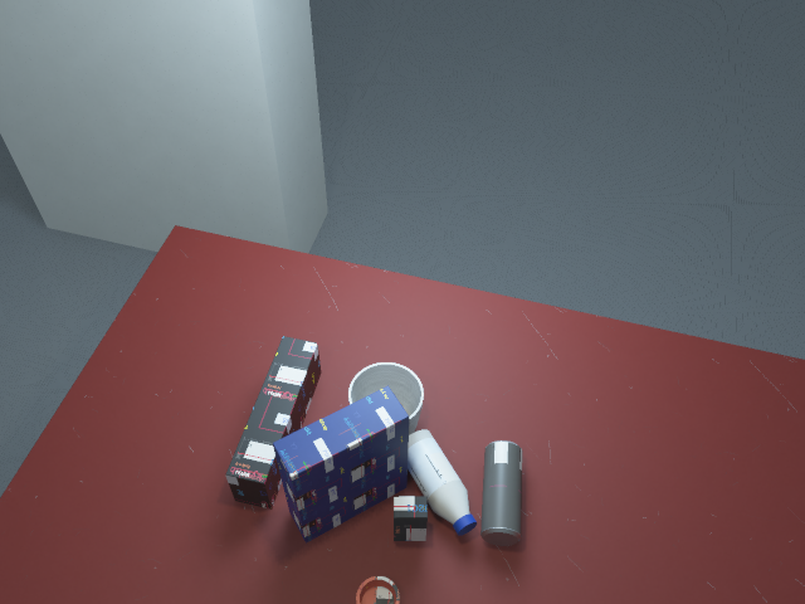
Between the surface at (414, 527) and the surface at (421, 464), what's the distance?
9 cm
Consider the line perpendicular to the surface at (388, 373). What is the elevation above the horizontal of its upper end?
4 degrees
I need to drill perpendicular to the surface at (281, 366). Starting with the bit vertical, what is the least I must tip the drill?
0 degrees
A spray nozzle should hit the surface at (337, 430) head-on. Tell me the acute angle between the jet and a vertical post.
0 degrees
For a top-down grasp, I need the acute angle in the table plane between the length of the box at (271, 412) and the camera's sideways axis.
77 degrees
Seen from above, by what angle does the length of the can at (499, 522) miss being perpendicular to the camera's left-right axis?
5 degrees
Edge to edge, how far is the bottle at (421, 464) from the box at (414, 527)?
1 cm
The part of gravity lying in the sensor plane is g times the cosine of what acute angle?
51 degrees
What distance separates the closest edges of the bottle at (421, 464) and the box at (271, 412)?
15 cm
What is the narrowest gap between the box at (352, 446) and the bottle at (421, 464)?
1 cm
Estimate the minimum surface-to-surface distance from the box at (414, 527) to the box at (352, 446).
3 cm
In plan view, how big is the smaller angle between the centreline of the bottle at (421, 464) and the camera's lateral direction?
61 degrees
